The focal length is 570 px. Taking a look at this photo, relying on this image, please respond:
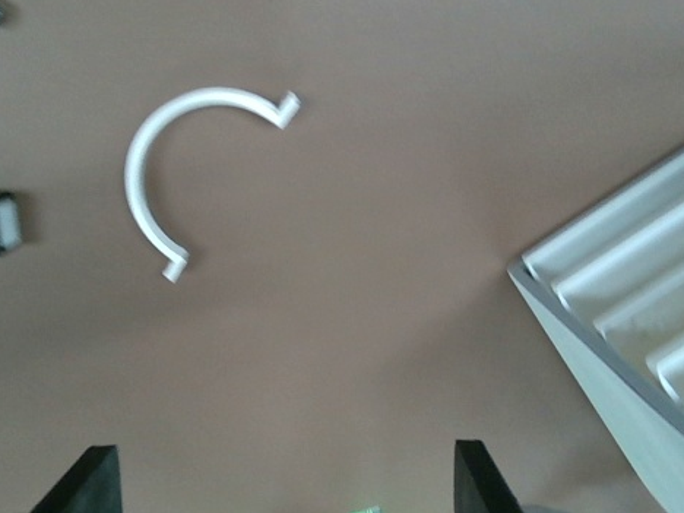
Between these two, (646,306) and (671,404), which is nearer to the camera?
(671,404)

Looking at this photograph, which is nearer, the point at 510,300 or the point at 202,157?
the point at 202,157

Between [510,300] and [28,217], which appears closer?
[28,217]

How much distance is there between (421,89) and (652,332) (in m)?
0.270

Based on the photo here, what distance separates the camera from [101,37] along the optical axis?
451 mm

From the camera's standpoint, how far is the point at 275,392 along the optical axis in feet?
1.941

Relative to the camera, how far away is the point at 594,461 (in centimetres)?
68.6

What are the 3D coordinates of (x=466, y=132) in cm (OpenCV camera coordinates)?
(11.5, -11.5, 52.2)

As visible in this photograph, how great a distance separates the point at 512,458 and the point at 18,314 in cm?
55.1

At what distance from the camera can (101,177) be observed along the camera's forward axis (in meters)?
0.490

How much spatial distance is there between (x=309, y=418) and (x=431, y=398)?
134mm

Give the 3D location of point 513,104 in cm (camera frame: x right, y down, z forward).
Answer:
(15.7, -13.9, 51.8)

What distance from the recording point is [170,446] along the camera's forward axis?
597 mm

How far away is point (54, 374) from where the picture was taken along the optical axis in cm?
55.0

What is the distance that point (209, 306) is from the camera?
54.7cm

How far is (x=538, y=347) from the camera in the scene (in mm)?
617

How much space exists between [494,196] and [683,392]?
24.4 centimetres
